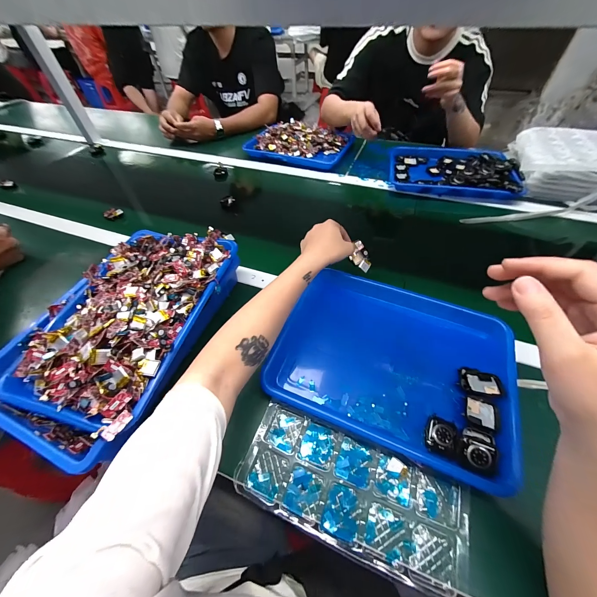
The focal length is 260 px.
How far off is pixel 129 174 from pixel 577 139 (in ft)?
5.426

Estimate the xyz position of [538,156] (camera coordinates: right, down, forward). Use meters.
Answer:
(0.587, -0.347, 0.633)

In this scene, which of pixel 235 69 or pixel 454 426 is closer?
pixel 454 426

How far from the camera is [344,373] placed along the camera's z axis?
0.404 m

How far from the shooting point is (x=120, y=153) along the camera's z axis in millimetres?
1170

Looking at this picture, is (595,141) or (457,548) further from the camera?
(595,141)

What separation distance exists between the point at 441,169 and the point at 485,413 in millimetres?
694

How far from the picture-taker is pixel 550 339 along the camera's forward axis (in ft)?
0.566

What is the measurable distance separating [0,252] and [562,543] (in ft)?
3.432

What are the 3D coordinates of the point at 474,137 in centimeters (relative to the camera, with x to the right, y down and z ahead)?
(57.8, -52.8, 85.3)

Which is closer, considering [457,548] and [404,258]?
[457,548]

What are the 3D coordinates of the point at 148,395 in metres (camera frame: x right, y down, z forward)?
(-0.180, 0.116, 0.310)

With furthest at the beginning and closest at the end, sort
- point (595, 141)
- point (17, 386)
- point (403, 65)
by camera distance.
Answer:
point (403, 65), point (595, 141), point (17, 386)

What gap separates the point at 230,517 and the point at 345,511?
246mm

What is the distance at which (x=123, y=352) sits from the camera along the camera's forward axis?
0.343 meters

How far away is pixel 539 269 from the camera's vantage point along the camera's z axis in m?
0.187

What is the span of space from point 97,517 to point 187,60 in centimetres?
159.0

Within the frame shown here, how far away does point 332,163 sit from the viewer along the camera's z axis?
81.4 cm

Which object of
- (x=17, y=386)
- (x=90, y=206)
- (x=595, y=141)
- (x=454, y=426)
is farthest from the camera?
(x=90, y=206)

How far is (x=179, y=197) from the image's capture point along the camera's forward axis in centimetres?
150.2

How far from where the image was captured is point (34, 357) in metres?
0.364

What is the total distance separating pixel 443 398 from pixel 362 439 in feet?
0.409

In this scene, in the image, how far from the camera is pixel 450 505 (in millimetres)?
306
